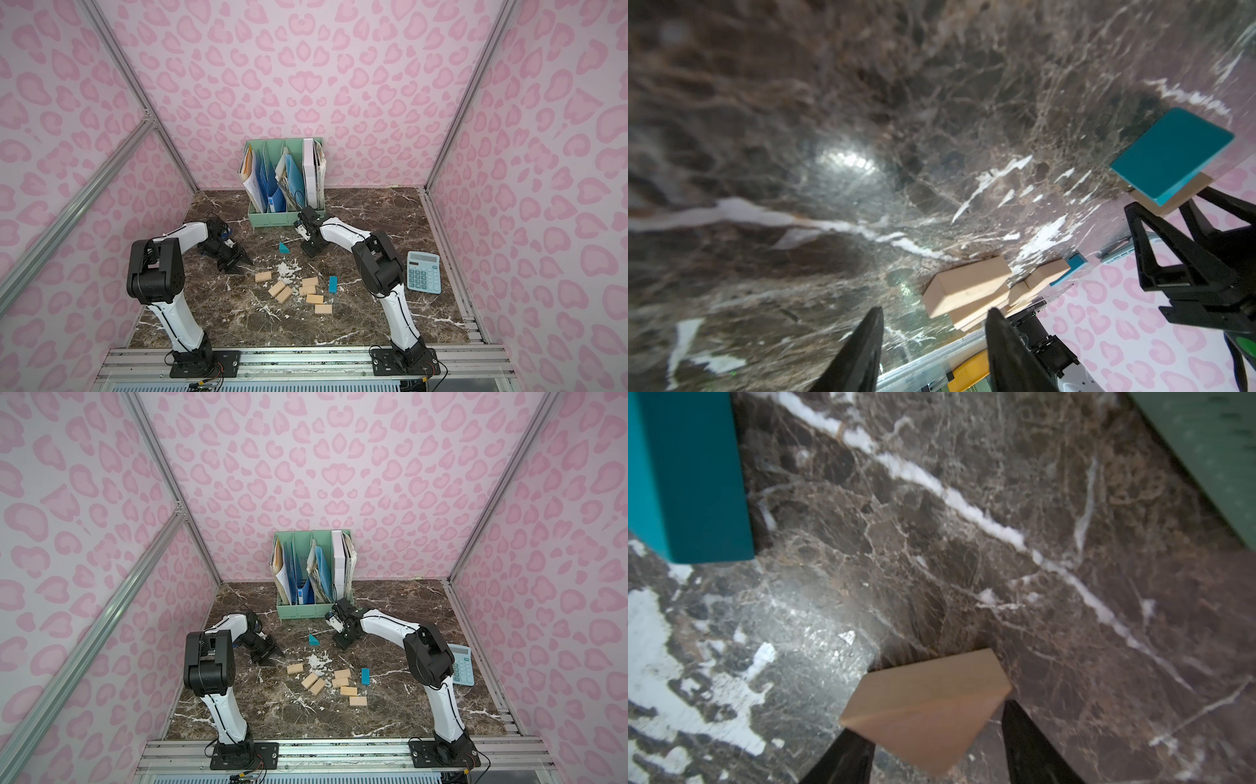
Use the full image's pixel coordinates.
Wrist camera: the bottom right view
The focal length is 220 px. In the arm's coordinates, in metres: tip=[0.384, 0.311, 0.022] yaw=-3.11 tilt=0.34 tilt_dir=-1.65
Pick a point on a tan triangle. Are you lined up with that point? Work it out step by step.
Tan triangle: at (926, 708)
Where the gripper would land: (940, 700)
Gap right in the image ≈ -0.006 m
Gap up in the image ≈ 0.015 m, after correcting for the viewing angle (in raw pixels, the point is below the landing spot)
Image right, in the arm's axes = (cos(yaw), sin(yaw)) = (cos(-3.11), sin(-3.11)) = (-1.000, -0.032)
Image up, in the arm's axes = (-sin(yaw), cos(yaw)) = (0.032, -1.000)
Move = gap right * image right + gap up * image up = -0.006 * (-1.000, -0.032) + 0.015 * (0.032, -1.000) = (0.006, -0.015) m
Goal = tip + move = (0.384, 0.311) + (0.006, -0.015) = (0.390, 0.296) m
Distance to move = sqrt(0.006^2 + (-0.015)^2) = 0.016 m
Lined up (within 0.02 m)? 0.016 < 0.02, so yes
